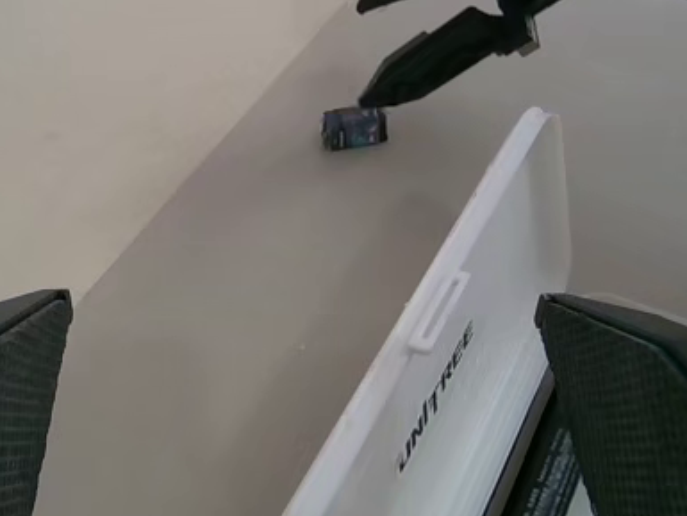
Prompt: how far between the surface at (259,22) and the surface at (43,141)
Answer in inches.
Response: approximately 6.2 inches

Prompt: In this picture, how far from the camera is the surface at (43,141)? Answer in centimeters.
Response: approximately 39.5 centimeters

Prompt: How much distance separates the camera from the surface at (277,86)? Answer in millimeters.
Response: approximately 404 millimeters

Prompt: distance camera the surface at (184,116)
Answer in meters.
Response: approximately 0.397 meters

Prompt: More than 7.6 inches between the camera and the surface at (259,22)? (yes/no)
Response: yes

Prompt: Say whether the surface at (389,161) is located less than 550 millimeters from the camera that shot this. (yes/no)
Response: yes

